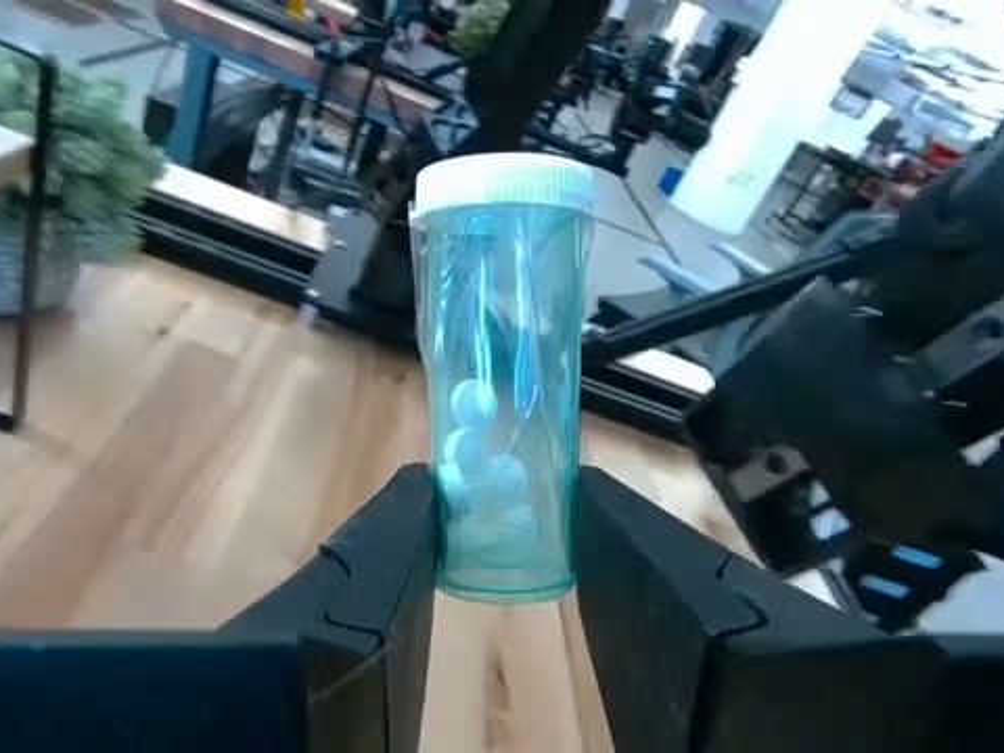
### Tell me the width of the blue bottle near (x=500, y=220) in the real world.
0.9 in

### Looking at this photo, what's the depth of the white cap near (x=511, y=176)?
3.8 in

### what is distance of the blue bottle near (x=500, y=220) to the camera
3.8 in

